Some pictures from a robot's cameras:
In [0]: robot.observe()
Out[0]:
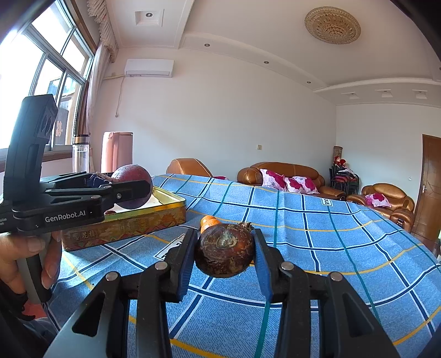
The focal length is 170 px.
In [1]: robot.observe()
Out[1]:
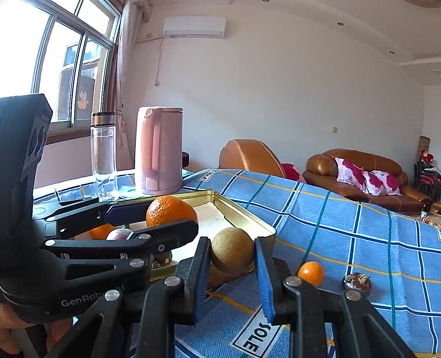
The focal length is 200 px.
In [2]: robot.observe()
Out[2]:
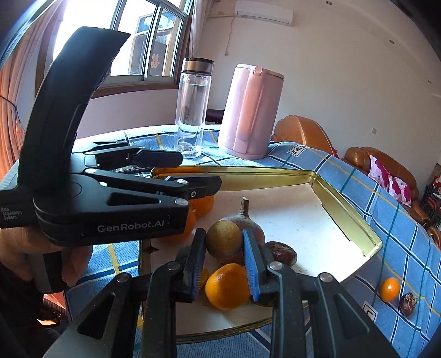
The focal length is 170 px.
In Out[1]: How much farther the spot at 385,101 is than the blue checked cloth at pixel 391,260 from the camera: 2.2 m.
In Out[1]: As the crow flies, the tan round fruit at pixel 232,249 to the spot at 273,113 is 2.6 m.
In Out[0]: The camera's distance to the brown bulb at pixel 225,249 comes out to 0.1 m.
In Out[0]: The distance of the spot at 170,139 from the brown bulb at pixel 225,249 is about 2.7 m.
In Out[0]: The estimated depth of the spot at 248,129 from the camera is 2.9 m.
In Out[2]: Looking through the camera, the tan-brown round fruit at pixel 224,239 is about 0.1 m away.
